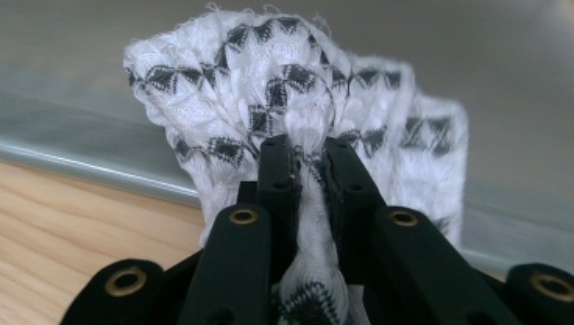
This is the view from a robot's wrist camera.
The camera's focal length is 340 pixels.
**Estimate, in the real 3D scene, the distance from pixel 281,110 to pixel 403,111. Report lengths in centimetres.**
3.6

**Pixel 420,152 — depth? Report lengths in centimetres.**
9.7

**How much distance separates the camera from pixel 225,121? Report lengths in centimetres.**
9.8

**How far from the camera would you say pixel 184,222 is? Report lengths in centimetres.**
12.4

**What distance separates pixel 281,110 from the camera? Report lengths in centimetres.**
9.9

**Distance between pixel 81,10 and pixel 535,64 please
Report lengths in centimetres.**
26.3

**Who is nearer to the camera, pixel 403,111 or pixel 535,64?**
pixel 403,111

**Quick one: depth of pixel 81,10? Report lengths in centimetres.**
16.8

